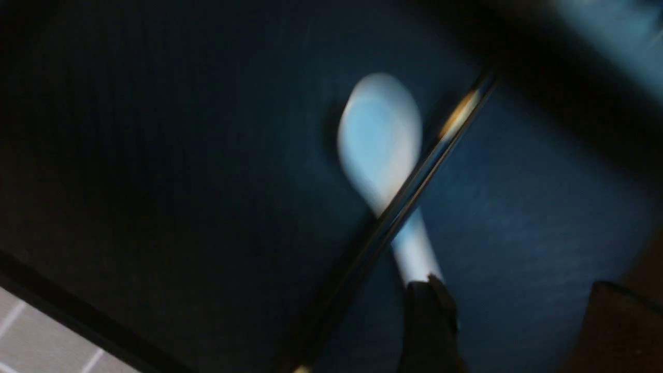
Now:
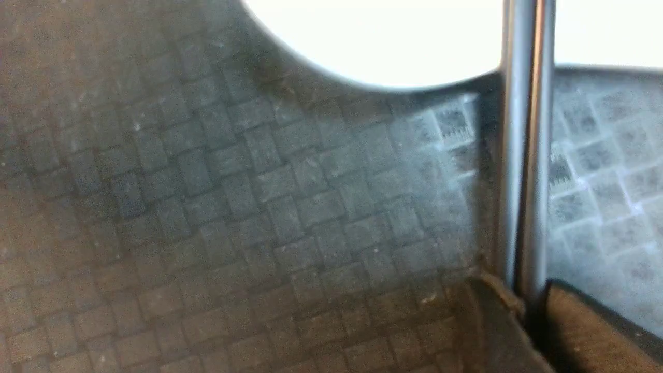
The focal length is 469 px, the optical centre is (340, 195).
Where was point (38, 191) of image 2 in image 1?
[65, 166]
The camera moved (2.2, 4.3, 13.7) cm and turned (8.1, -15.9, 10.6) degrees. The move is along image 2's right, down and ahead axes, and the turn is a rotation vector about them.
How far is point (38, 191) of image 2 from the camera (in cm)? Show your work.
Same point in image 1: (65, 166)
Lens distortion: small
Without the rotation = (65, 166) rotated by (-8.1, 15.9, -10.6) degrees = (222, 267)
Disparity in x = 222 - 38 = 184 px
Pixels from centre = 222 - 340 = -118 px
Depth = (focal length · move right - pixels from centre · move ahead) / disparity = (469 · 2.2 - (-118) · 13.7) / 184 = (1031.8 - (-1616.6)) / 184 = 2648.4 / 184 = 14.4 cm
